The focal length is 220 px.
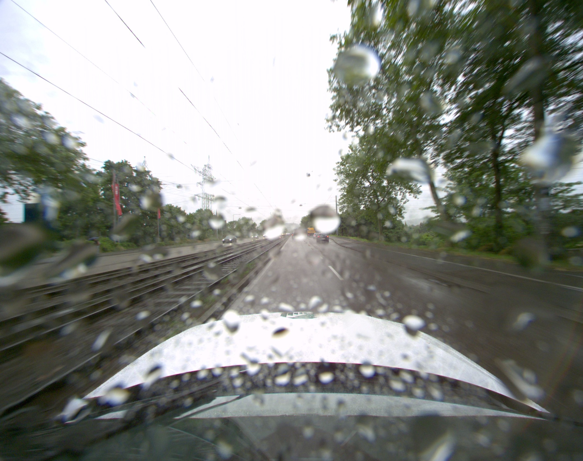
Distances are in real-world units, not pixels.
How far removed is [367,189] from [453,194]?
21.1m

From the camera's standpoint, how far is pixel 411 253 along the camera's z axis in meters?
13.2

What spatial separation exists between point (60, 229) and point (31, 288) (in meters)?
30.6

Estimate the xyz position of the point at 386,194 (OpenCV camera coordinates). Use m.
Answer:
(9.59, -3.62, 22.97)

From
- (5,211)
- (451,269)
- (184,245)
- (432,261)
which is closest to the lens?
(451,269)

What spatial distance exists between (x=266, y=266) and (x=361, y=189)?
16015mm

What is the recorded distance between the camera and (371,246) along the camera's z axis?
822 inches

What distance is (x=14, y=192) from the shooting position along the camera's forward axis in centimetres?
1951

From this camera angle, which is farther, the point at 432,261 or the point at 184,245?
the point at 184,245

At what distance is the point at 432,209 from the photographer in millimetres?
34754

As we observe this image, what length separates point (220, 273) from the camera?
32.6 feet

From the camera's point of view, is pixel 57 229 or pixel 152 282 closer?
pixel 152 282

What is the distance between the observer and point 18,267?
14142 millimetres

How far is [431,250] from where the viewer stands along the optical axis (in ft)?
42.3

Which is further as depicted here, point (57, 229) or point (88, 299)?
point (57, 229)

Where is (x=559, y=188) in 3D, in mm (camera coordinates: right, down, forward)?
(29840, -4554, 24657)

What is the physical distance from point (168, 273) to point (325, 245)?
2228 centimetres

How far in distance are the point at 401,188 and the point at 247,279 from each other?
74.5ft

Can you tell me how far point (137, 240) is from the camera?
3764 centimetres

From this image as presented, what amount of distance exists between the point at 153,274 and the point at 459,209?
35617 mm

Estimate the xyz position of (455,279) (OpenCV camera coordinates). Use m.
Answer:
(4.74, 1.47, 6.46)

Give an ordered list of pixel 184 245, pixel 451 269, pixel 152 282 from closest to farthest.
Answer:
pixel 451 269
pixel 152 282
pixel 184 245

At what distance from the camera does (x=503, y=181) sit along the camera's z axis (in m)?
17.5
